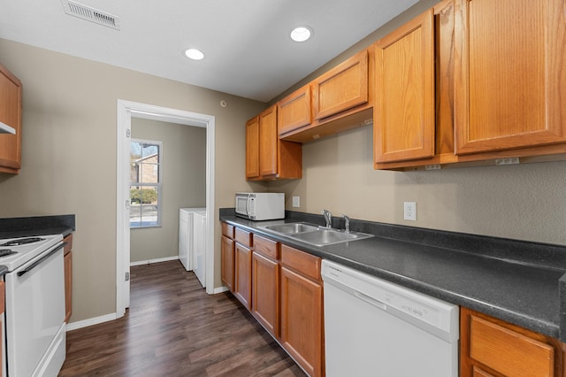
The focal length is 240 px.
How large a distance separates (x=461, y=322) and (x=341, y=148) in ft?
5.09

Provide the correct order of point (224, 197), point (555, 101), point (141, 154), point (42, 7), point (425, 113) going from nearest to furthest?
point (555, 101) < point (425, 113) < point (42, 7) < point (224, 197) < point (141, 154)

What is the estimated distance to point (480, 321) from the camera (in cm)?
76

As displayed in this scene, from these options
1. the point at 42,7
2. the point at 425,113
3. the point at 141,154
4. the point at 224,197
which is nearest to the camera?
the point at 425,113

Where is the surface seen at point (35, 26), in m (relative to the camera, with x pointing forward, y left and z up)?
(1.79, 1.87, 1.23)

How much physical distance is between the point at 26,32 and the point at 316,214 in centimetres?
283

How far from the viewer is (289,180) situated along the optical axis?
2.85 m

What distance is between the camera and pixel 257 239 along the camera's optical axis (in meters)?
2.08

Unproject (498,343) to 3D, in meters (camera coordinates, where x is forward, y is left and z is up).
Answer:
(0.72, -0.66, -0.47)

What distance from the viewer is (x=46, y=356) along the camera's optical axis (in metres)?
1.42

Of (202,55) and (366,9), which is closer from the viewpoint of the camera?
(366,9)

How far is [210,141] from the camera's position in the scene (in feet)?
9.50

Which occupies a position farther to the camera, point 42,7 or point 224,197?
point 224,197

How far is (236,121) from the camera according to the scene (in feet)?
9.98

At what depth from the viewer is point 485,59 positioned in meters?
0.99

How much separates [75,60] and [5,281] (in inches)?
81.1

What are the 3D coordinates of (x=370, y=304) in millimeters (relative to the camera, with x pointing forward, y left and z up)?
(1086, -405, -535)

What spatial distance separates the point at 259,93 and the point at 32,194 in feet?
7.99

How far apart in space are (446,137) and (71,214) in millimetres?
2965

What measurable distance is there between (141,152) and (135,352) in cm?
316

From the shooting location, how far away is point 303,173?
260cm

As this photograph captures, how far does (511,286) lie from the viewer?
0.85 m

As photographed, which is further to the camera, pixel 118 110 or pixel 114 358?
pixel 118 110
